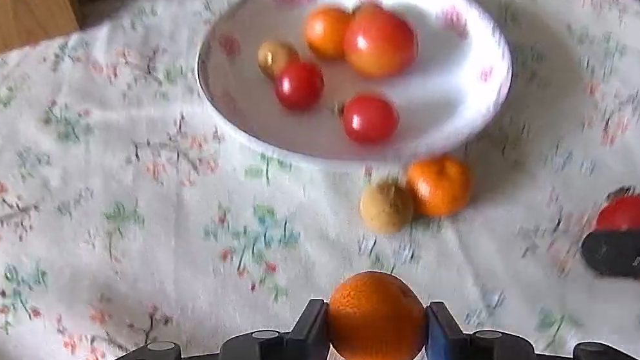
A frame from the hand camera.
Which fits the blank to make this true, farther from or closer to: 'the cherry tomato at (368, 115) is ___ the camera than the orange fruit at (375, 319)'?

farther from

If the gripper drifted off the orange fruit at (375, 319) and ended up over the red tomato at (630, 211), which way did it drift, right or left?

right

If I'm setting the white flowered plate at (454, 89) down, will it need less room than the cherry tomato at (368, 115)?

no

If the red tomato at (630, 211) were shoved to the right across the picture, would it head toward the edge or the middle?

the edge

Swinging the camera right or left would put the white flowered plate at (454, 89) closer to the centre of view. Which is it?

right

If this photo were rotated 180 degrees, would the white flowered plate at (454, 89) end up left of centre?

yes

